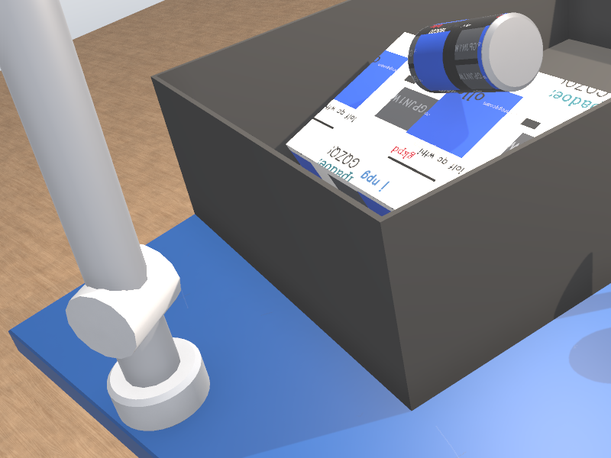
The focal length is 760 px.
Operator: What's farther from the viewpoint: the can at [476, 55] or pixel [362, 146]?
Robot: pixel [362, 146]
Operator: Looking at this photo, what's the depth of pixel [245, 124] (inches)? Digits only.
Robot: 34
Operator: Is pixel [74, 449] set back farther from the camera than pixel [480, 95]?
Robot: yes
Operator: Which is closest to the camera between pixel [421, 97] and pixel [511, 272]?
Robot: pixel [511, 272]
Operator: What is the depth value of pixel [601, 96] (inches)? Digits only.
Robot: 26
